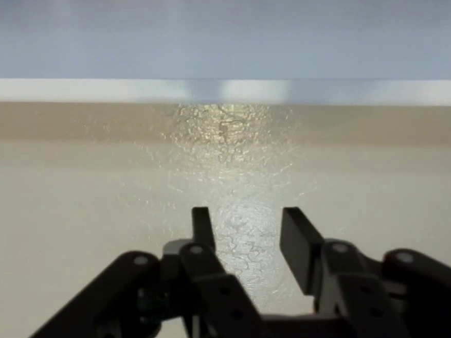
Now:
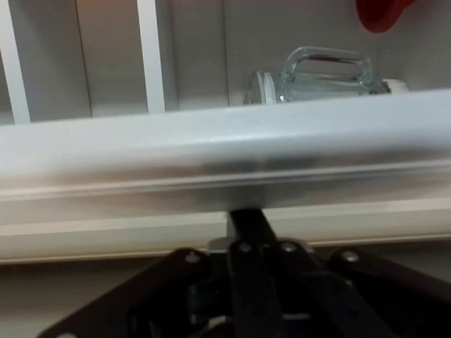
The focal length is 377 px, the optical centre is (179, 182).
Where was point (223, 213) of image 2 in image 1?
moved
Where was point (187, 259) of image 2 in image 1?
on the gripper
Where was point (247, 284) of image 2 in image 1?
on the gripper
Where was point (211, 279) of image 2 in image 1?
on the gripper
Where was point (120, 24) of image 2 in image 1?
out of view
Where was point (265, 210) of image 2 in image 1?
moved
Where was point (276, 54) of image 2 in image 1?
out of view
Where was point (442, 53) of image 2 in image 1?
out of view
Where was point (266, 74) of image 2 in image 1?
out of view
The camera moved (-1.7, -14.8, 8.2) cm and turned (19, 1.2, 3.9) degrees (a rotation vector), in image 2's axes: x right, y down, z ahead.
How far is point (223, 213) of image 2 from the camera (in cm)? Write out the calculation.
Match in image 1: it moved, so can't triangulate
Depth ≈ 17.0 cm
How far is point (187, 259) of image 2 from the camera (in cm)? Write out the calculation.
Match in image 1: it moves with the camera, so can't triangulate
Depth ≈ 11.8 cm
